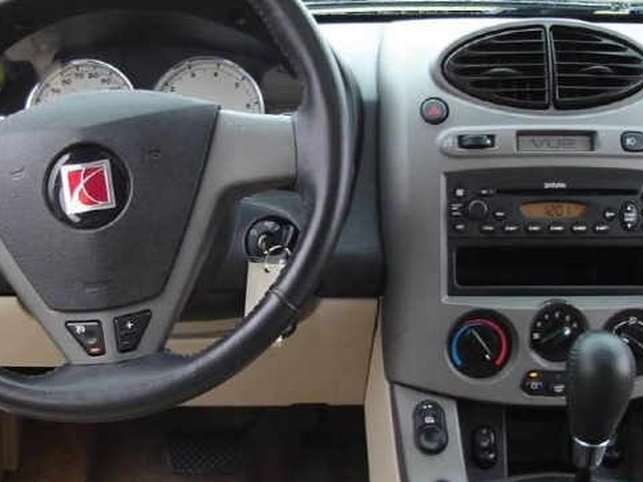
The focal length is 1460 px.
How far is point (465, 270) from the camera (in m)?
1.28
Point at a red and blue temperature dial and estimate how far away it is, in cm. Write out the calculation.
Pixel: (480, 345)
Endpoints: (466, 376), (493, 314)
Span in the image = √((493 − 466)² + (376 − 314)²) = 68 px
Physical span ≈ 5.9 cm
Distance = focal length × physical span / span in the image = 1460 × 5.9 / 68 = 126.7 cm
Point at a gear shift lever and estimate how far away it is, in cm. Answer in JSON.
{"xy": [595, 402], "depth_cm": 113.4}
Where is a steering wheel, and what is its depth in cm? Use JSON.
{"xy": [97, 190], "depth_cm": 110.9}
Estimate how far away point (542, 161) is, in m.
1.26
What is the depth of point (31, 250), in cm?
112.2
